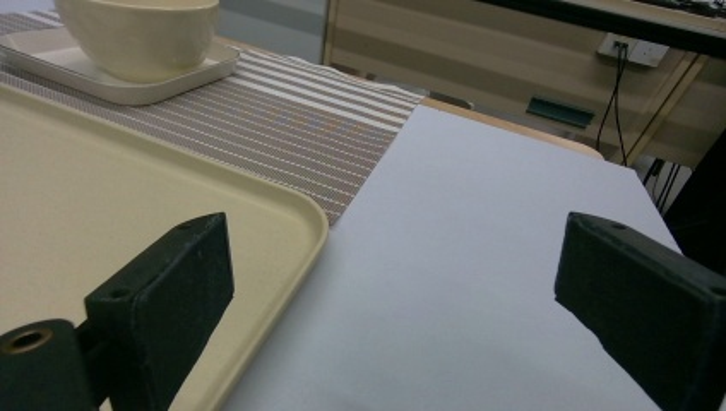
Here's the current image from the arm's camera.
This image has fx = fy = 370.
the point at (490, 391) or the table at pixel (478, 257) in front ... point at (490, 391)
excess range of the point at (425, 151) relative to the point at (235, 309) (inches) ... 6
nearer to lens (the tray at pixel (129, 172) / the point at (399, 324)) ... point at (399, 324)
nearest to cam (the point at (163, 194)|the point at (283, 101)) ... point at (163, 194)
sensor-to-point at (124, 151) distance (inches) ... 9
